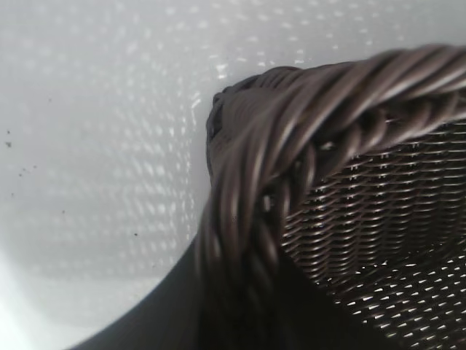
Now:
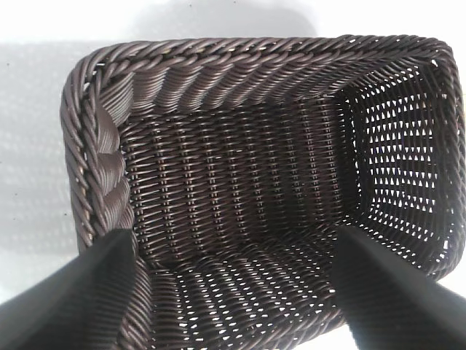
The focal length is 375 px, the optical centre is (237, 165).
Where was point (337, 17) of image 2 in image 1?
out of view
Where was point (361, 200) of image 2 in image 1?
out of view
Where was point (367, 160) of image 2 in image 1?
out of view
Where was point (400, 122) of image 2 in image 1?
out of view
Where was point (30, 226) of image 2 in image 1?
[85, 244]
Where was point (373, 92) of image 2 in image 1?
out of view
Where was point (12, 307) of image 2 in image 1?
on the gripper
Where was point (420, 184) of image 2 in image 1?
out of view
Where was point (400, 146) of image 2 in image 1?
out of view
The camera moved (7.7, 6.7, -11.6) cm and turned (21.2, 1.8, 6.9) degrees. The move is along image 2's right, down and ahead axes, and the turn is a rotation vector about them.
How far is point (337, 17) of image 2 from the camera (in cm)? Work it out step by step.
Match in image 1: out of view, so can't triangulate
Depth ≈ 37.2 cm
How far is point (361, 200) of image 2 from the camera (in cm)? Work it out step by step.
Match in image 1: out of view, so can't triangulate
Depth ≈ 37.6 cm
